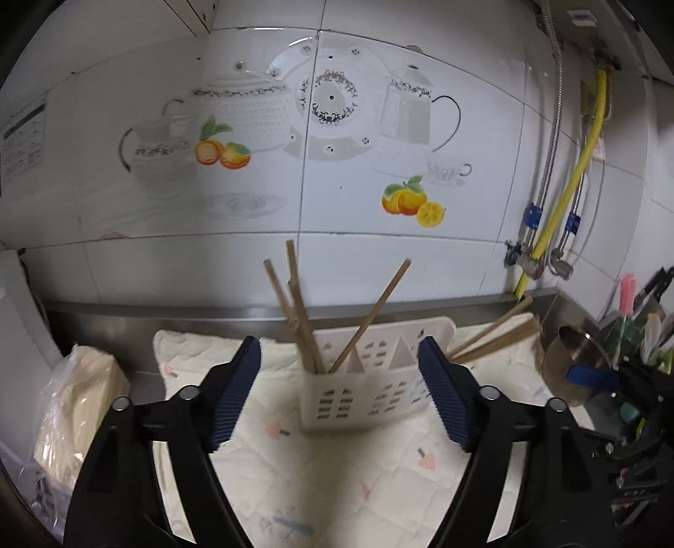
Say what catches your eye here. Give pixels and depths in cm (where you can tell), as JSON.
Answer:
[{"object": "chopsticks", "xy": [301, 310]}, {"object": "quilted cloth", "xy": [320, 476], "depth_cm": 24.0}, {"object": "white holder", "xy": [362, 396], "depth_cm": 25.6}]

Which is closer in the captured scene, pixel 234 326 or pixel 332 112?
pixel 332 112

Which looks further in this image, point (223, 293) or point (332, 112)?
point (223, 293)

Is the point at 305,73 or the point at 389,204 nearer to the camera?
the point at 305,73

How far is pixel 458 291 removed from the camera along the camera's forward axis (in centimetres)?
42.4

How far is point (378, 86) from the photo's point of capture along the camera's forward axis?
0.24 meters

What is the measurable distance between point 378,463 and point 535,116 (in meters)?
0.58

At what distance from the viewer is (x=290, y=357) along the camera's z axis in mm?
333

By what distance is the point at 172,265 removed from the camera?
289mm

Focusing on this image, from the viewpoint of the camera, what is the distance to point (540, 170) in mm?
340

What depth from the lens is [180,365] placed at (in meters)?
0.30

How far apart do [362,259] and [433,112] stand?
219 millimetres

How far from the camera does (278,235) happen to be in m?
0.31

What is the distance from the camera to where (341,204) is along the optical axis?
0.30 m

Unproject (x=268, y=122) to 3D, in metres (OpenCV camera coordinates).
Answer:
(-0.076, -0.161, 0.239)

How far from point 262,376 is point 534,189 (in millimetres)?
554

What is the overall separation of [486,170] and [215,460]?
54.1 cm

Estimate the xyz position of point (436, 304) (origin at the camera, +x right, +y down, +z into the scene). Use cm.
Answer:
(15.8, 5.3, 40.1)
